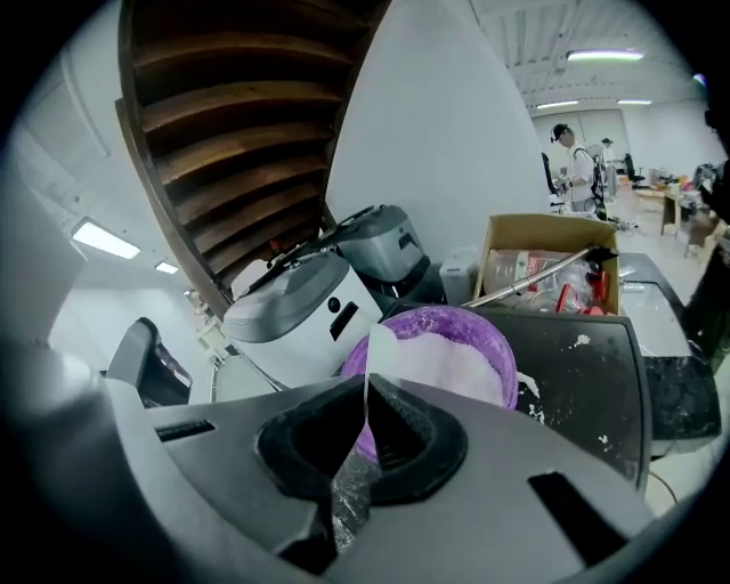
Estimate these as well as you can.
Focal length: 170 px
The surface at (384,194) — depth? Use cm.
126.9
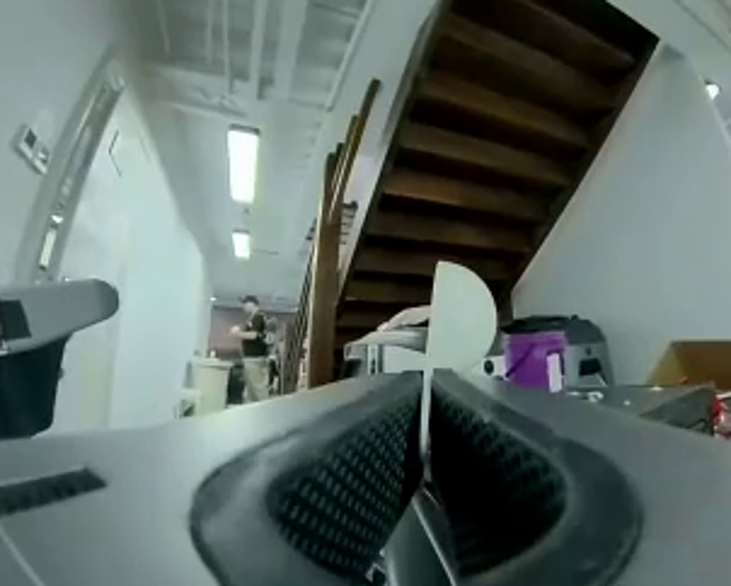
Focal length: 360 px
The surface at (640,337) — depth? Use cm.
165.6
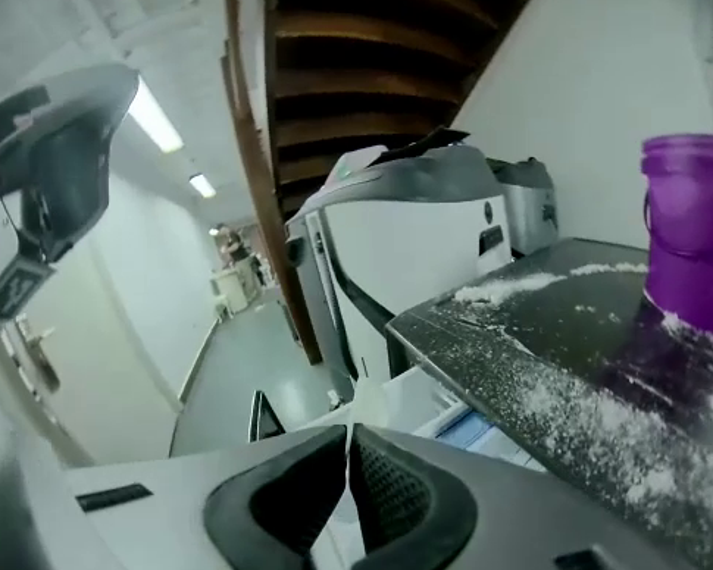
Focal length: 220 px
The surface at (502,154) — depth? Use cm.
122.5
